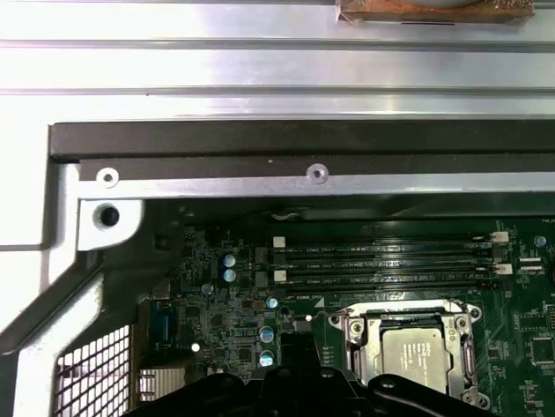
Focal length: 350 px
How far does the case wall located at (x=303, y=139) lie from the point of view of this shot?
The case wall located at (x=303, y=139) sits about 8.4 centimetres away.
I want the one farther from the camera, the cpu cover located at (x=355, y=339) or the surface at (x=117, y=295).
The cpu cover located at (x=355, y=339), it's more distant.
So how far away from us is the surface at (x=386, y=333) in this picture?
It's about 21.6 centimetres away.
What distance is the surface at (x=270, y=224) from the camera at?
It's 22.9 centimetres away.
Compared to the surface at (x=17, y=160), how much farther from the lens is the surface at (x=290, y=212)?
The surface at (x=290, y=212) is farther by 12.9 centimetres.
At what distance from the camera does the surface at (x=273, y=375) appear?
The depth is 10.7 centimetres.
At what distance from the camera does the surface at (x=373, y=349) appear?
Somewhere near 21.5 centimetres.
